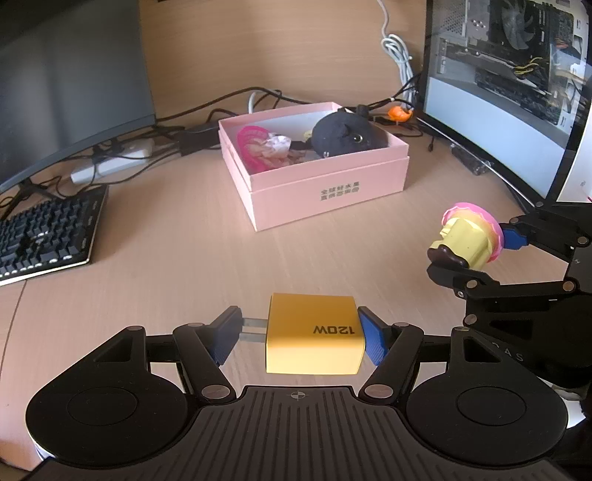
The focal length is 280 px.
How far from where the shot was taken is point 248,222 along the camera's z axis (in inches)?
12.12

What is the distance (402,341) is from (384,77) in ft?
1.960

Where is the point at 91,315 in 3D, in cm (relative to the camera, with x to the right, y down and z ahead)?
(-21.0, 7.3, 21.8)

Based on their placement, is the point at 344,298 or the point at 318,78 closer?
the point at 344,298

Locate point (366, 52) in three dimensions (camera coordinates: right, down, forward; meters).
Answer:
(0.145, -0.397, 0.460)

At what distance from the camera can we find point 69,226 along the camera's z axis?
265 millimetres

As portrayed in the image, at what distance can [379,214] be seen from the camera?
31.1cm

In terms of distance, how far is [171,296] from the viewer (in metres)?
0.236

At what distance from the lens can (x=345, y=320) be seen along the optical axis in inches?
5.18

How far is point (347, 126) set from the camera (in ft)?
0.984

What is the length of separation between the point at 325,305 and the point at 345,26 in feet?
1.779

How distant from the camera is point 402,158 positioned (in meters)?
0.304

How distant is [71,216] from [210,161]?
0.239m

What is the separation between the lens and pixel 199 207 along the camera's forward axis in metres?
0.333

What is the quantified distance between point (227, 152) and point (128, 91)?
7.54 inches

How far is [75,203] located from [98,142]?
116 millimetres

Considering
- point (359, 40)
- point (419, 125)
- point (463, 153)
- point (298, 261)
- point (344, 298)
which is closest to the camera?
point (344, 298)

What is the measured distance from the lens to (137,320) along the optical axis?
0.217 meters

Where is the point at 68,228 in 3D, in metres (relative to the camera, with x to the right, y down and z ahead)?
(-0.295, -0.021, 0.265)

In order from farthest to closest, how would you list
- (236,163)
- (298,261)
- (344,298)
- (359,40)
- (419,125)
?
(419,125), (359,40), (236,163), (298,261), (344,298)

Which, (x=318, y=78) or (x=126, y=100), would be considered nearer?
(x=126, y=100)

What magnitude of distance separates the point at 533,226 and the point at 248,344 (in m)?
0.227

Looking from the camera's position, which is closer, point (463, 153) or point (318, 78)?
point (463, 153)
